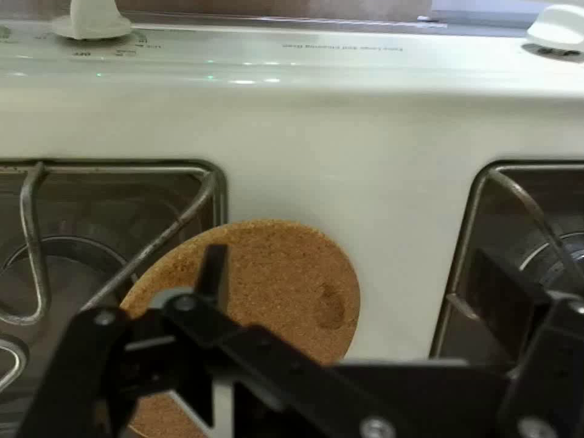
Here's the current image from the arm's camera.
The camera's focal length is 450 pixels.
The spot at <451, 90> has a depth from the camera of 27.9 centimetres.
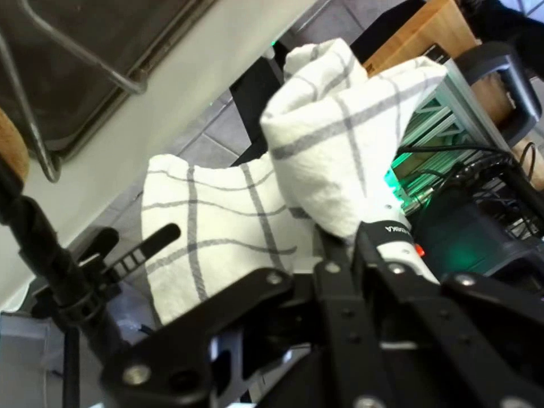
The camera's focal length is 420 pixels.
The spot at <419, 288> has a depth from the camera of 11.3 centimetres.
